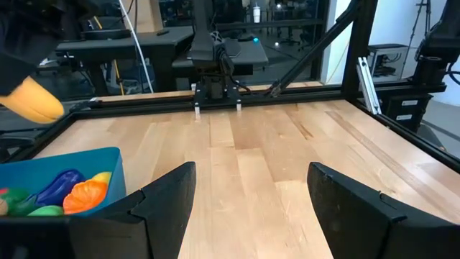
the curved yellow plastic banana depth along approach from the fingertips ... 12.5 cm
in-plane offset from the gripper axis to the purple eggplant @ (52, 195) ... left 22.4 cm; down 10.8 cm
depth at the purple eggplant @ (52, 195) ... 27.3 cm
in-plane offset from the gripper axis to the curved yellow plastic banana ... left 20.7 cm; up 0.7 cm
